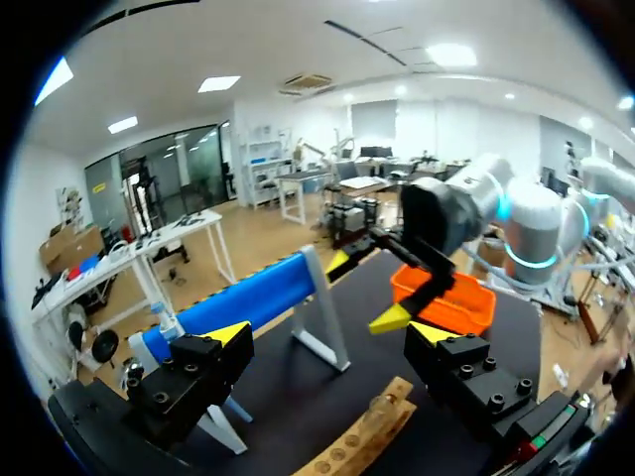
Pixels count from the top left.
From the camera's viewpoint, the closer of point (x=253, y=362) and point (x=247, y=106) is point (x=253, y=362).
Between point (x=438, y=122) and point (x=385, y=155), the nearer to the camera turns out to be point (x=438, y=122).
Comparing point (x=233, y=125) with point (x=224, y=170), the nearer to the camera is point (x=233, y=125).
